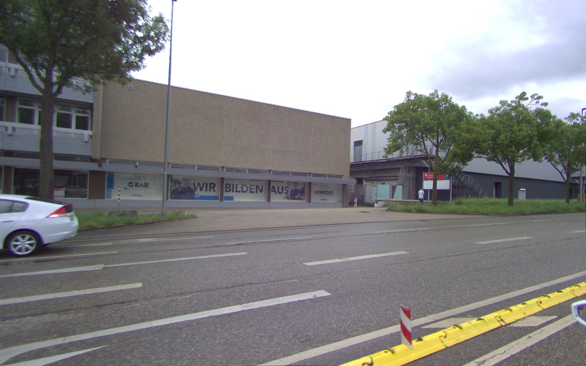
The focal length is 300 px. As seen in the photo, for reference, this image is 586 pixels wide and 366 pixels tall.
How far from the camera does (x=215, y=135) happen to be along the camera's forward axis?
93.0 ft

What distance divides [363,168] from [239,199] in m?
23.9

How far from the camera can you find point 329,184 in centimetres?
3562

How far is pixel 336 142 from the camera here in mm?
35049

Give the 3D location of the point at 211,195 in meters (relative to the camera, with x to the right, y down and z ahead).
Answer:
(-8.04, 0.98, 28.99)

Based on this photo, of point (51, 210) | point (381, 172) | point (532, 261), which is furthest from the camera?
point (381, 172)

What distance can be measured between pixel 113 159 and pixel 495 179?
2031 inches

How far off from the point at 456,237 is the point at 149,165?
73.2ft

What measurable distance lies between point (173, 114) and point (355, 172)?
30273 mm

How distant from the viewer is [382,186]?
37.1m

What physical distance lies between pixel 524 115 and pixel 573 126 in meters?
11.7

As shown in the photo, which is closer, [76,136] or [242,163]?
[76,136]

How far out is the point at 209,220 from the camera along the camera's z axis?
13.7 m

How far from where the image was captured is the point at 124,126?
24.8 metres

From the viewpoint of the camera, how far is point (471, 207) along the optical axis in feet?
69.8

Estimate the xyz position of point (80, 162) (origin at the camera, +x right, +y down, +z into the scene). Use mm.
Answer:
(-15589, -1570, 21808)

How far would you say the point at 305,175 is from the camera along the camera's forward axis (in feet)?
102

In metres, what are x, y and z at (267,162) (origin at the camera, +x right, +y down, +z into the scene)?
(-2.84, -2.27, 30.91)

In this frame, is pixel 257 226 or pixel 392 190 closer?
pixel 257 226

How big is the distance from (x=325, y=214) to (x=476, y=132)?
12.5m

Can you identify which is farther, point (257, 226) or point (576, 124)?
point (576, 124)

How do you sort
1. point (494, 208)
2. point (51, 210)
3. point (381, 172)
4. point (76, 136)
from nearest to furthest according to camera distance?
point (51, 210)
point (494, 208)
point (76, 136)
point (381, 172)

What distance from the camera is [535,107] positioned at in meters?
24.5
